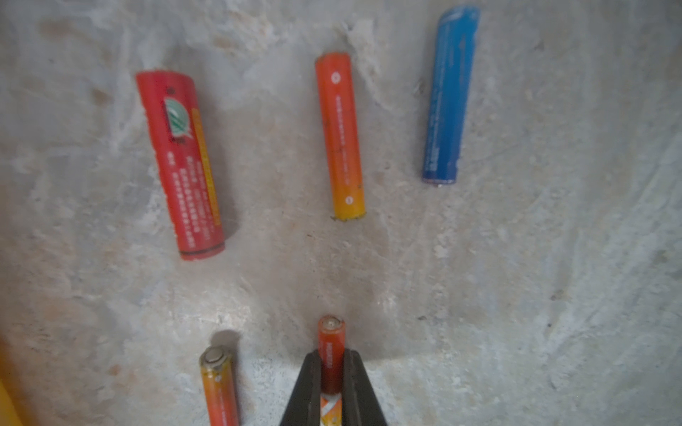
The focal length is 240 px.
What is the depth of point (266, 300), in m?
0.092
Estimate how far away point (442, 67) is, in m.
0.068
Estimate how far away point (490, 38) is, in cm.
7.4
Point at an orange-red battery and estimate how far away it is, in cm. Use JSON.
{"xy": [330, 326], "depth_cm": 9.1}
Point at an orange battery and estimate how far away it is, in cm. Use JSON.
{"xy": [337, 87], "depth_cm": 6.7}
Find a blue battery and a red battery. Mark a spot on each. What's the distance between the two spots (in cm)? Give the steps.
Blue battery: pixel (458, 24), depth ≈ 6.5 cm
Red battery: pixel (167, 87), depth ≈ 6.3 cm
Offset across the image ≈ 8.0 cm
Depth offset = 6.5 - 6.3 = 0.2 cm
Straight-line distance = √(offset across the image² + depth offset²) = √(8.0² + 0.2²) = 8.0 cm
